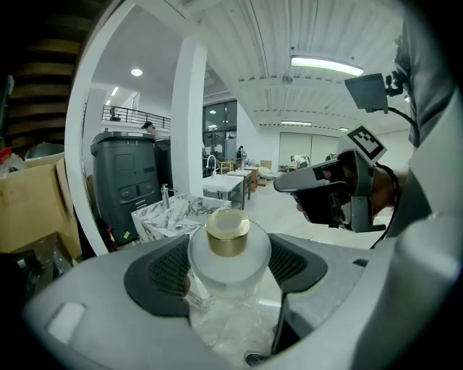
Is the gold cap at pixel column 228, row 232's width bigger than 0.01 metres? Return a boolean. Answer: True
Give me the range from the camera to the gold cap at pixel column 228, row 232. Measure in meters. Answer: 0.065 metres.
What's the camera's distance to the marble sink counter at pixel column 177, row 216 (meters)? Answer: 0.738 metres.
